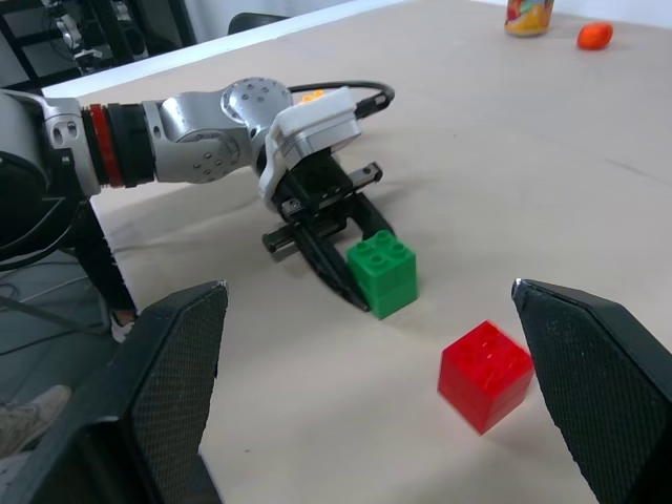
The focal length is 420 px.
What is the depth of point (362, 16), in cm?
78.9
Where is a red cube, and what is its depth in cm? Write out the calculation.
Position in the image: (484, 373)
Edge pixels: (453, 342), (517, 406)
Apparent size = √((517 − 453)² + (406 − 342)²) = 91 px
True size ≈ 4.2 cm
Depth = focal length × true size ÷ apparent size = 420 × 4.2 ÷ 91 = 19.4 cm
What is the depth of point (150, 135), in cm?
27.5
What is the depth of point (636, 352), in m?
0.064
